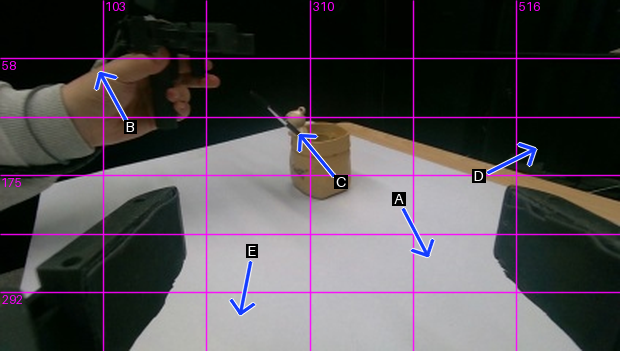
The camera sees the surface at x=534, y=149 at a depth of 74 in.
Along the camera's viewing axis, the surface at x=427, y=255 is 12 in out.
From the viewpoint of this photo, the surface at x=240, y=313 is 10 in away.
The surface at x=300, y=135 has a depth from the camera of 15 in.
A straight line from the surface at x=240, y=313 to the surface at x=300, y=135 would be 8 in long.
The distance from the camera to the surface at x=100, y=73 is 12 in.
